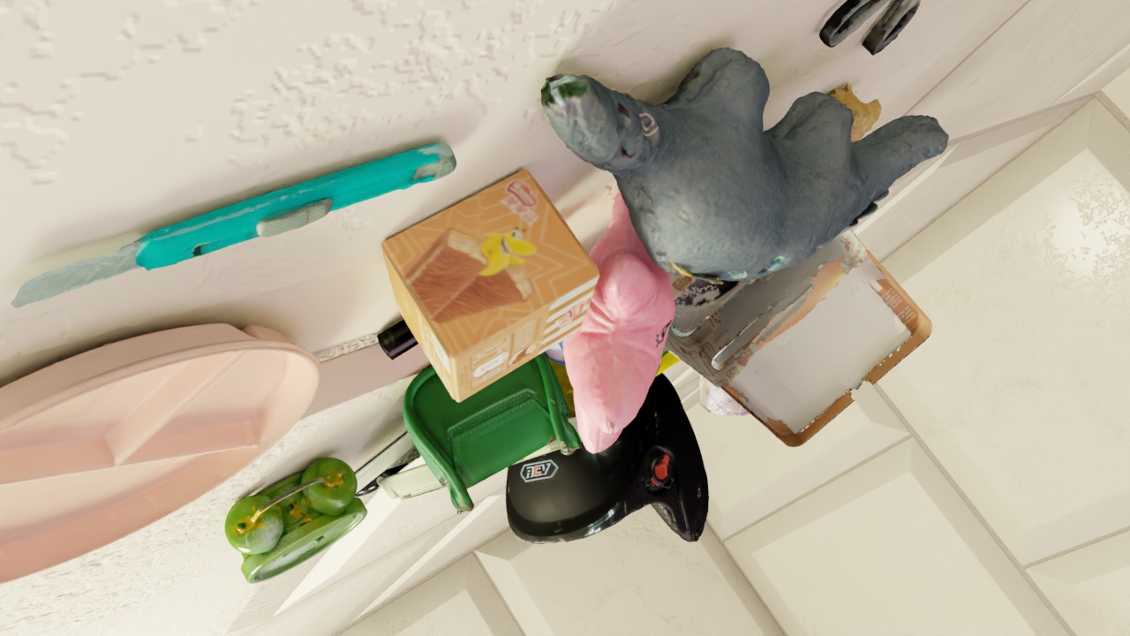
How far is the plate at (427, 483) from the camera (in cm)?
81.7
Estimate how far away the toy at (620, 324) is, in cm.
56.9
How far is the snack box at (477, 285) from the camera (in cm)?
47.3
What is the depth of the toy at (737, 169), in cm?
50.9
